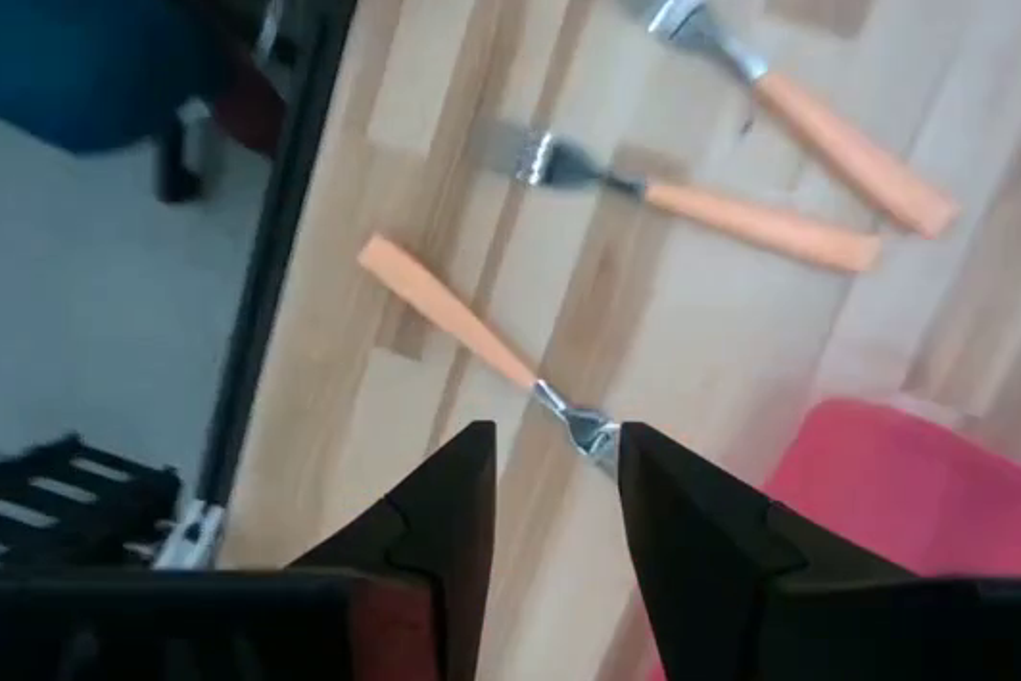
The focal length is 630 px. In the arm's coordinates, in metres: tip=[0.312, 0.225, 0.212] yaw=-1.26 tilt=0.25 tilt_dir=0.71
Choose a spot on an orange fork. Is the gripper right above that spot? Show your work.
Orange fork: pixel (478, 346)
Spot straight below the gripper: (558, 324)
Offset right in the picture ≈ -0.040 m
Offset up in the picture ≈ -0.010 m
Picture right, in the arm's axes = (cos(yaw), sin(yaw)) = (cos(-1.26), sin(-1.26)) = (0.306, -0.952)
Picture up, in the arm's axes = (-sin(yaw), cos(yaw)) = (0.952, 0.306)
Move = offset right × picture right + offset up × picture up = -0.040 × (0.306, -0.952) + (-0.010) × (0.952, 0.306) = (-0.022, 0.035) m
New position = tip + move = (0.312, 0.225) + (-0.022, 0.035) = (0.290, 0.260) m
Length of the move = √((-0.022)² + 0.035²) = 0.041 m
Lined up (within 0.02 m)? 0.041 ≥ 0.02, so no
